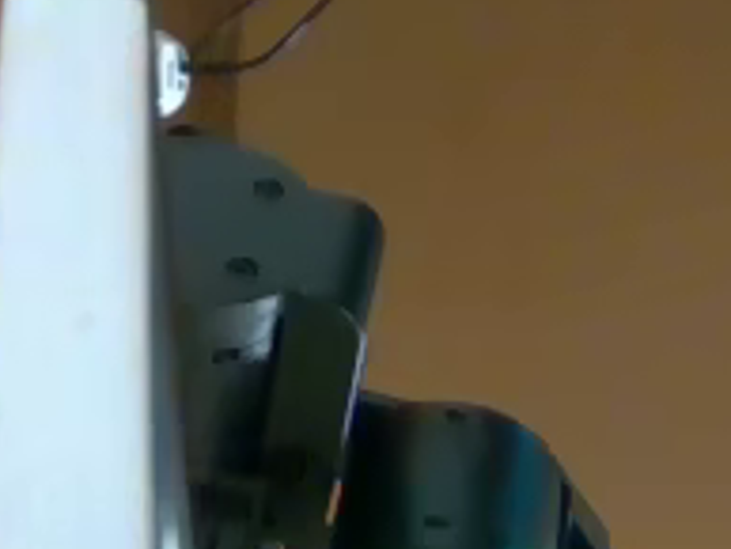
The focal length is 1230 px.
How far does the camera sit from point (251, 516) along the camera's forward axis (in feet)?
0.975

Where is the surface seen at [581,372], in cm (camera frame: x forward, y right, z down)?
(107.1, 16.7, 8.2)

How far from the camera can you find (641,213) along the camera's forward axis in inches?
41.42

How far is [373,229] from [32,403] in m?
0.201

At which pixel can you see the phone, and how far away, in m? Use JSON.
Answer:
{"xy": [47, 395], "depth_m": 0.078}

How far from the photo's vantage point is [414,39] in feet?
3.534

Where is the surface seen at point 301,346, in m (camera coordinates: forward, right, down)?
(0.265, -0.015, 0.015)

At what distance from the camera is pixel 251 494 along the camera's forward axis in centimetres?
29.4

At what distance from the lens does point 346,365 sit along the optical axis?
0.267 meters

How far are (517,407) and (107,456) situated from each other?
3.351ft

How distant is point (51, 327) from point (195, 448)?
0.200 metres

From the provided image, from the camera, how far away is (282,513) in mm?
294

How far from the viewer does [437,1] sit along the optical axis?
1.072m

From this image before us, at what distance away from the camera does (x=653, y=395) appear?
3.482ft
